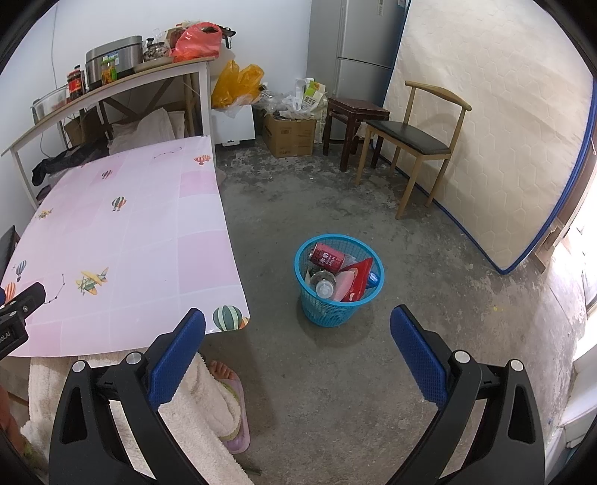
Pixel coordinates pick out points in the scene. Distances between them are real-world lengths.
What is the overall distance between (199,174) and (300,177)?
1.006 metres

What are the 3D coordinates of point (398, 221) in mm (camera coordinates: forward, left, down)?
(1138, -548, -135)

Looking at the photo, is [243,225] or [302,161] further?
[302,161]

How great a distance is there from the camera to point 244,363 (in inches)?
24.30

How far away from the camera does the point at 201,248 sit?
0.287 meters

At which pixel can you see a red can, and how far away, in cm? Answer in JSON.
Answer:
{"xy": [327, 256], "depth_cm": 63.7}

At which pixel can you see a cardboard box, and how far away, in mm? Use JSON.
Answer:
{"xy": [289, 133], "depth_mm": 1425}

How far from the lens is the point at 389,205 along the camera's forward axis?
1231 millimetres

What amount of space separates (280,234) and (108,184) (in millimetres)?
721

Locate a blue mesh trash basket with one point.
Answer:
[317, 312]

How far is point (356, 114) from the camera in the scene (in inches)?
45.53

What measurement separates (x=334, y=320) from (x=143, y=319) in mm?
548

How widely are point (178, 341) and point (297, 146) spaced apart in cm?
162.6

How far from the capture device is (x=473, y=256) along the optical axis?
3.292ft

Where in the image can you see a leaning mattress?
[496, 131]

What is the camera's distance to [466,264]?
95.8 centimetres

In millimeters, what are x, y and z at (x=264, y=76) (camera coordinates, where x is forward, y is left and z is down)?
(1713, 296, -1600)

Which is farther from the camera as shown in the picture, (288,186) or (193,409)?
(288,186)

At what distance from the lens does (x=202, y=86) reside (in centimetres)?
67.1

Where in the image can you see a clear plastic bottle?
(324, 284)

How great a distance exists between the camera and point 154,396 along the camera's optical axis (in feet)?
0.172

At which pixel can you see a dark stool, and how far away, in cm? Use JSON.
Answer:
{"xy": [355, 112], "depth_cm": 114.9}

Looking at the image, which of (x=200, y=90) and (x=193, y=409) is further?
(x=200, y=90)
